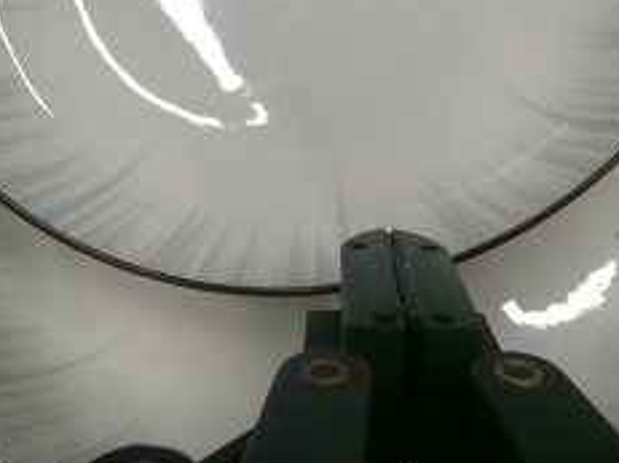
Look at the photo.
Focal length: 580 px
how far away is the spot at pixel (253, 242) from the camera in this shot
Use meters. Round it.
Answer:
0.14
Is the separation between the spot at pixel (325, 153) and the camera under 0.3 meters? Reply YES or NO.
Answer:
YES.
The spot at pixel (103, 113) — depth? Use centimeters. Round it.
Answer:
16
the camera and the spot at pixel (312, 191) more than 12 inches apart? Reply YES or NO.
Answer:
NO.
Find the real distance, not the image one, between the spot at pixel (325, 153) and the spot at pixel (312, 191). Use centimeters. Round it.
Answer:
1
